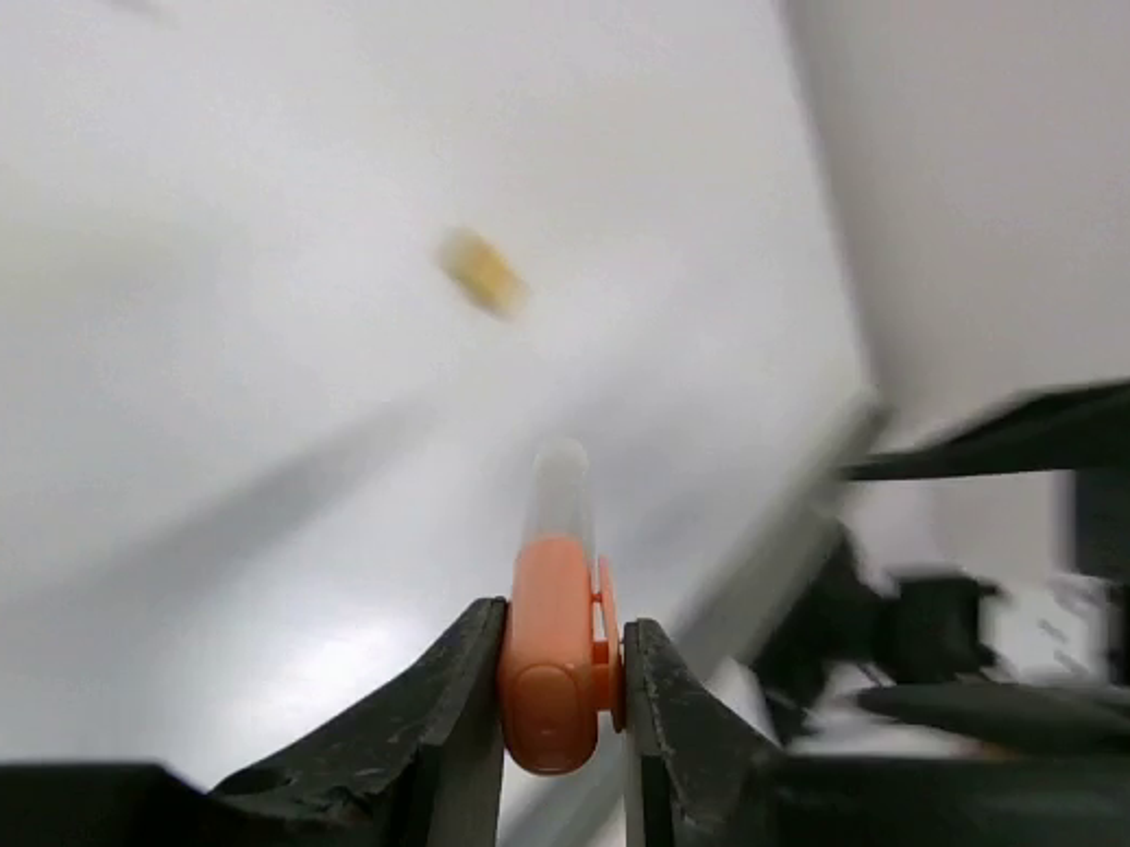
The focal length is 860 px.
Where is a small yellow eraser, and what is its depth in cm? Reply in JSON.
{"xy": [472, 260], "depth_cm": 42.1}
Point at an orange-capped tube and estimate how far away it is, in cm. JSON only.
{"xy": [559, 671], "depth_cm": 12.4}
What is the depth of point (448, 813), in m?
0.093
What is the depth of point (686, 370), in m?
0.555
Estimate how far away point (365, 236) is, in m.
0.376
